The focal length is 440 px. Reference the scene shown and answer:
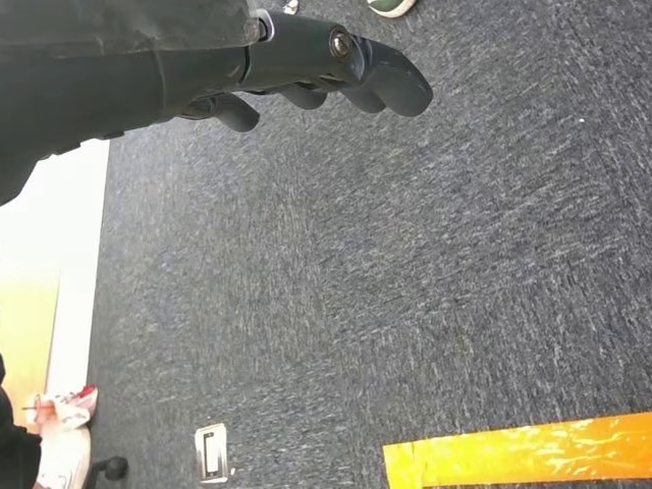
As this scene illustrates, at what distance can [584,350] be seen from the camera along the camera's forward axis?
1.430 feet

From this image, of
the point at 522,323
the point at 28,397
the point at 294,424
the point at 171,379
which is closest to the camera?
the point at 522,323

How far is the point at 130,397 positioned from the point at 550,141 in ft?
3.293

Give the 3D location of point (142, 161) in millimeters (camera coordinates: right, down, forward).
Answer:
(-536, -242, 1267)

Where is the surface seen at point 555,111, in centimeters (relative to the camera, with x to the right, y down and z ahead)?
(26.1, -15.1, 50.8)

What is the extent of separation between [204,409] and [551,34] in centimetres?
80.5

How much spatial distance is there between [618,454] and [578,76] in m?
0.390

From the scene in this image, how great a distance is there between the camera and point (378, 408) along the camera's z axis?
1.878ft

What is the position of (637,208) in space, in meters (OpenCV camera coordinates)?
(0.302, -0.035, 0.434)

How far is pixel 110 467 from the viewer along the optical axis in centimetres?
100.6

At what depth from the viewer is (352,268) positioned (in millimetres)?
654

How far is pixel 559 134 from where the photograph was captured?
49.9cm

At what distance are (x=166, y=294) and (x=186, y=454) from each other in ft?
1.146

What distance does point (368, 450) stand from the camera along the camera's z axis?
1.867 feet

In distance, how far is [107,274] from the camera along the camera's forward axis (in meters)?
1.258

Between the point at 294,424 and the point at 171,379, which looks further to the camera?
the point at 171,379

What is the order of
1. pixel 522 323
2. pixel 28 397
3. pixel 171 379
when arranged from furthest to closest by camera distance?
1. pixel 28 397
2. pixel 171 379
3. pixel 522 323

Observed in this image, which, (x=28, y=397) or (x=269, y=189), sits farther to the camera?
(x=28, y=397)

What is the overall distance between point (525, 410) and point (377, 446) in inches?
7.66

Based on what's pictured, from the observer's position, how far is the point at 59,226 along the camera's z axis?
4.651 ft

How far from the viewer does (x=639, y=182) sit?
1.438 ft

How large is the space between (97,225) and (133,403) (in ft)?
2.386

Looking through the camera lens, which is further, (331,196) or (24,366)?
(24,366)
